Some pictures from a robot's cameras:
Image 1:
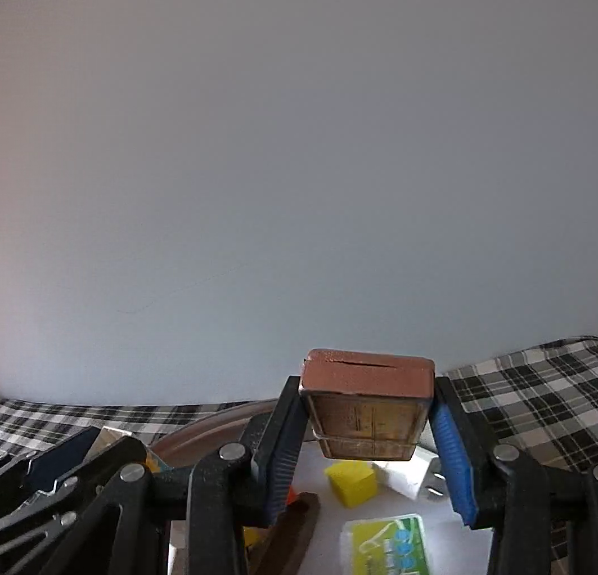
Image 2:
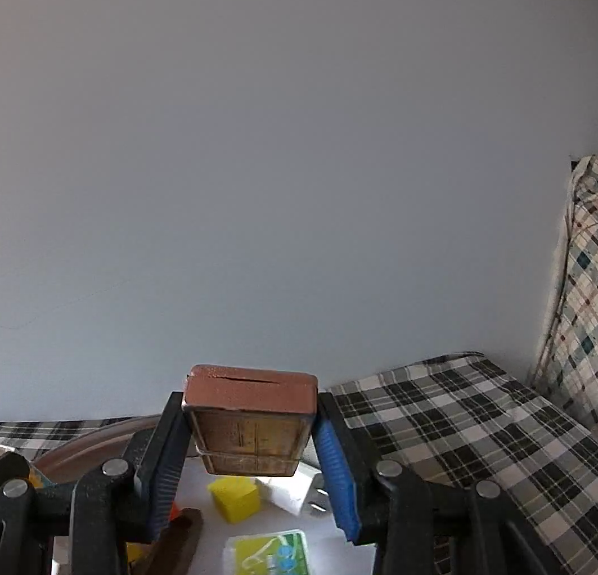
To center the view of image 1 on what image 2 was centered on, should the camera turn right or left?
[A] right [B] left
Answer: [A]
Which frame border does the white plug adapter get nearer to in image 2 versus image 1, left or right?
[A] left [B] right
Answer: [A]
